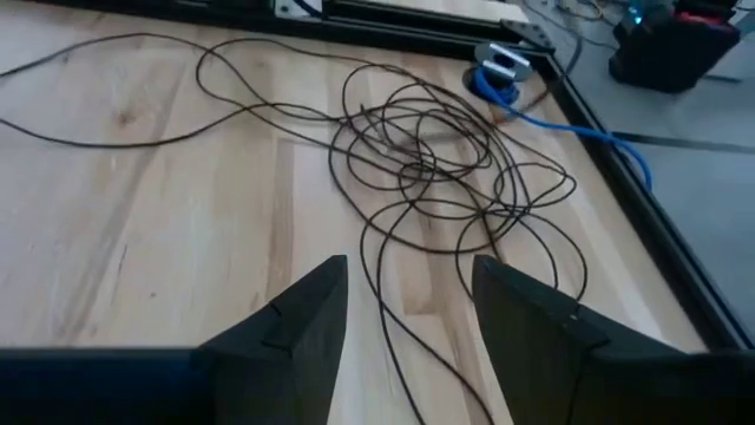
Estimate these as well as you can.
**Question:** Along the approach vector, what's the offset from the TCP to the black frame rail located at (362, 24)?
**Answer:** About 39 centimetres.

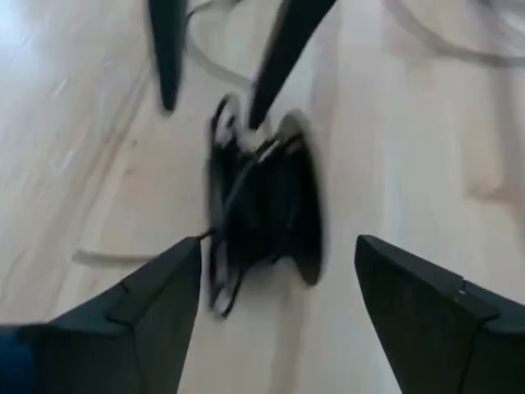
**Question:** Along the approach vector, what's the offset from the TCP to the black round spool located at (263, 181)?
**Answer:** About 3 centimetres.

